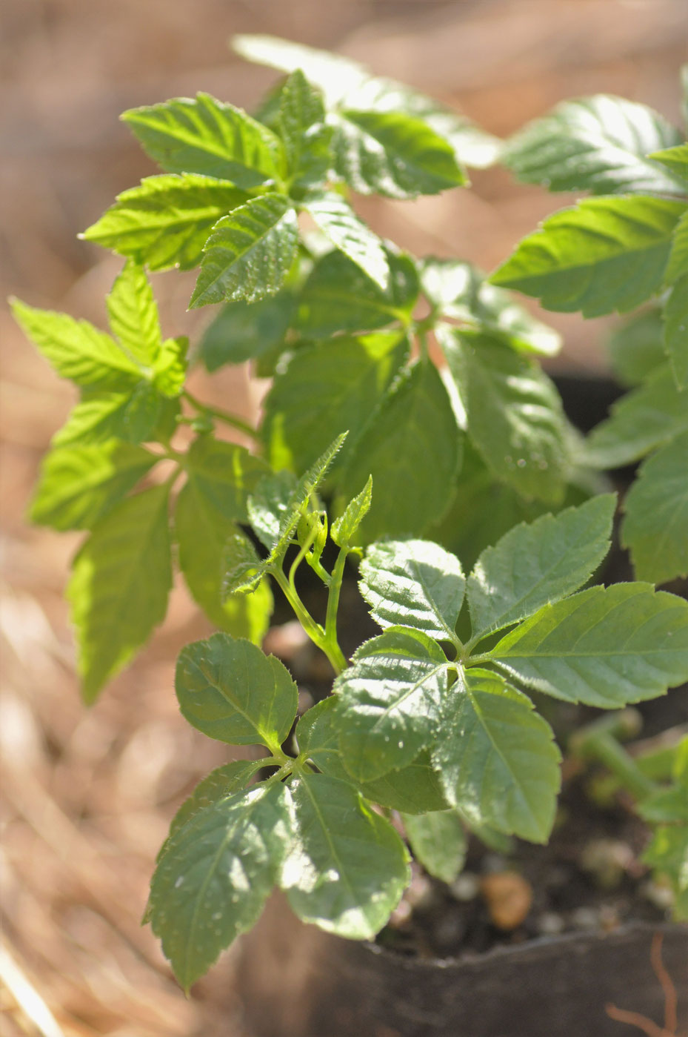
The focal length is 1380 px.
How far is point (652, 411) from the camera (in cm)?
26.0
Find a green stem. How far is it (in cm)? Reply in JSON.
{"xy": [613, 751], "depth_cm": 28.4}
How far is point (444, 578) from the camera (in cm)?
21.2
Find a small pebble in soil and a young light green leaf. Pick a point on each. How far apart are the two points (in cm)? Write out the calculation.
Small pebble in soil: pixel (506, 898), depth ≈ 27.3 cm
Young light green leaf: pixel (120, 585), depth ≈ 25.8 cm
Offset across the image ≈ 9.7 cm
Depth offset = 27.3 - 25.8 = 1.5 cm
Total distance = √(offset across the image² + depth offset²) = √(9.7² + 1.5²) = 9.8 cm
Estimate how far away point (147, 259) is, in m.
0.230
